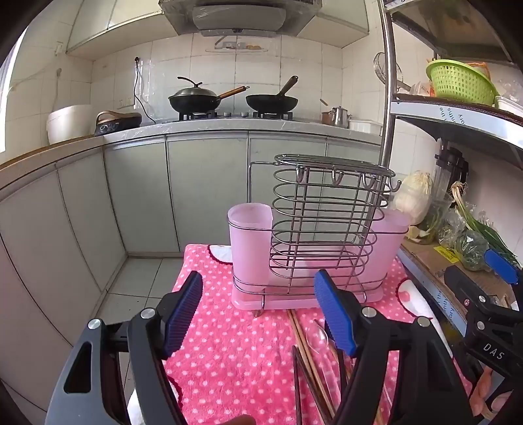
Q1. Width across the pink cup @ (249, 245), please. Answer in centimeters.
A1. About 5.3 cm.

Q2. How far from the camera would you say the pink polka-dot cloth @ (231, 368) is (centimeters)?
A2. 21.7 cm.

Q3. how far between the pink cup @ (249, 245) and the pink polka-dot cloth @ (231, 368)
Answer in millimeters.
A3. It's about 173 mm.

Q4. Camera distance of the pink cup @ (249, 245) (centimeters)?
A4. Approximately 25.7 cm.

